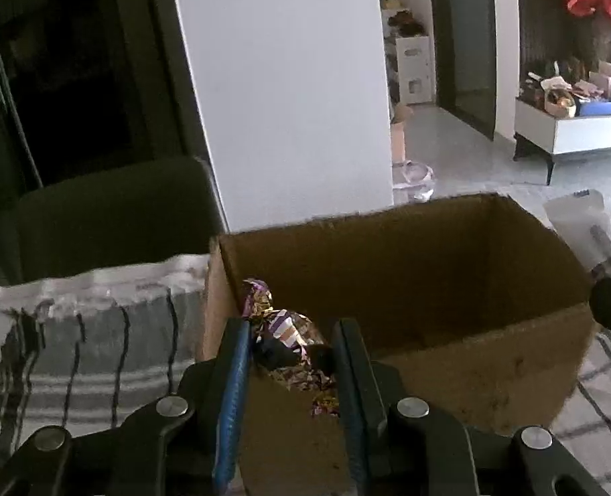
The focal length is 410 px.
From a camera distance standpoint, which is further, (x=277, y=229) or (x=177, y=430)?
(x=277, y=229)

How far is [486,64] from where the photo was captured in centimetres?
241.1

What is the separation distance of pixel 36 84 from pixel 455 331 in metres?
1.48

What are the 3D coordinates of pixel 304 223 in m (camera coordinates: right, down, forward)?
(-0.001, -0.018, 0.299)

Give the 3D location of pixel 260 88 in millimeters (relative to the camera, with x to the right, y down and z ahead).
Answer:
(-133, -473, 1156)

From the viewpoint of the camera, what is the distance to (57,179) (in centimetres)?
133.6

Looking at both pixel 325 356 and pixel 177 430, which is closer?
pixel 177 430

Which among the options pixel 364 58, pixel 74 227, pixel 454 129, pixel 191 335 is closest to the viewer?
pixel 191 335

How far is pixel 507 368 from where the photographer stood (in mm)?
193

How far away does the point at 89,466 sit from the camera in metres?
0.06

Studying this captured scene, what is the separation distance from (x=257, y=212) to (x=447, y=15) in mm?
2537

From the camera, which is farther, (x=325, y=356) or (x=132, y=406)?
(x=132, y=406)

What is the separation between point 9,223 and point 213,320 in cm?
161.8

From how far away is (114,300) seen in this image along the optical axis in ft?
1.58

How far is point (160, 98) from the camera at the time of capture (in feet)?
4.04

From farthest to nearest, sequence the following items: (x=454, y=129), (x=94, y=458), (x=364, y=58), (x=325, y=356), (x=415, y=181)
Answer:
(x=454, y=129)
(x=415, y=181)
(x=364, y=58)
(x=325, y=356)
(x=94, y=458)

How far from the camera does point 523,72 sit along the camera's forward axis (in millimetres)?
1976

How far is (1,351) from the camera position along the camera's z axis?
0.41 metres

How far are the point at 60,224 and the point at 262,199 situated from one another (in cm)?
84.3

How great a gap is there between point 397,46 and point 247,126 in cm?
236.6

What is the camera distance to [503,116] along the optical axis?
229.3cm

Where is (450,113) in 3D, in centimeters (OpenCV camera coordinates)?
(116.3, -105.7, 301.6)

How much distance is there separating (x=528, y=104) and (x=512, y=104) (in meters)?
0.26
